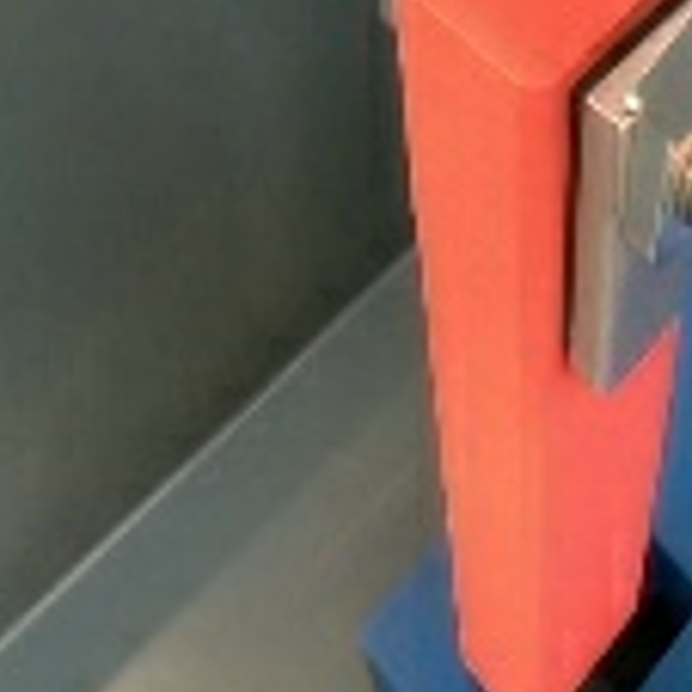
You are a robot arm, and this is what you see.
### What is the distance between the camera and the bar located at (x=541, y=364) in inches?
It's about 5.4 inches away.

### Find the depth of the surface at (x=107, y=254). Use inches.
Looks like 11.6 inches.

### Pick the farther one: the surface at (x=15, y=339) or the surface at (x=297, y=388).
The surface at (x=297, y=388) is the farther one.

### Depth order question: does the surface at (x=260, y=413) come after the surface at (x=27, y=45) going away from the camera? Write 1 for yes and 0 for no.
1

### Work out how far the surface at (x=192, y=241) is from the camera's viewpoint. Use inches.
Approximately 12.2 inches.

